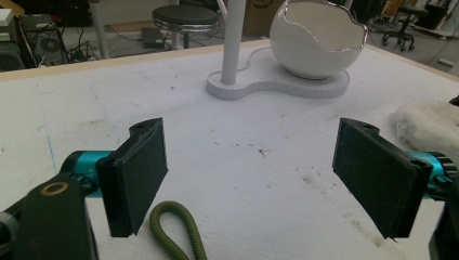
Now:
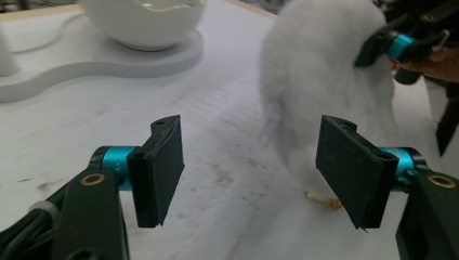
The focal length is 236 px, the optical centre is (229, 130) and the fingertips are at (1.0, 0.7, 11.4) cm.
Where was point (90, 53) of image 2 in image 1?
[271, 76]
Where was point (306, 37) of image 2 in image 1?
out of view
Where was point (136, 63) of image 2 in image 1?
[302, 86]
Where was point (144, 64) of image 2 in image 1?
[308, 88]
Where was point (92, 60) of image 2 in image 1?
[274, 80]
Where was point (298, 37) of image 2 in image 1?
out of view
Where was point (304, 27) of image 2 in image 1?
out of view
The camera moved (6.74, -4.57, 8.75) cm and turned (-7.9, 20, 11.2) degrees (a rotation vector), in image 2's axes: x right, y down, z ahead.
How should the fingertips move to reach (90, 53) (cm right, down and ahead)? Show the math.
Match in image 1: (271, 76)
Lens distortion: small
Without the rotation = (271, 76) rotated by (7.9, -20, -11.2) degrees = (173, 40)
Disparity in x = 173 - 90 = 83 px
Pixels from centre = 173 - 229 = -56 px
Depth = (focal length × move right - pixels from centre × move ahead) / disparity = (236 × 6.74 - (-56) × 8.75) / 83 = (1590.64 - (-490)) / 83 = 2080.64 / 83 = 25.1 cm
Right of the camera ≈ -15.0 cm
Down from the camera ≈ -8.2 cm
From the fingertips = (right, down, depth) - fingertips = (-15.0, -8.2, 25.1) - (1.0, 0.7, 11.4) = (-16.0, -8.9, 13.7) cm
Would closing now pinch that exact spot? no
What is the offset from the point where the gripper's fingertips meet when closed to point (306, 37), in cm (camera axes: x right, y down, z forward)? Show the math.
Match in image 1: out of view, so can't triangulate
Depth ≈ 15.0 cm
Right of the camera = (x - centre x) × depth / focal length = (306 - 229) × 15.0 / 236 = 4.9 cm
Down from the camera = (y - centre y) × depth / focal length = (37 - 130) × 15.0 / 236 = -5.9 cm
From the fingertips = (right, down, depth) - fingertips = (4.9, -5.9, 15.0) - (1.0, 0.7, 11.4) = (3.9, -6.6, 3.6) cm
Would closing now pinch that exact spot? no
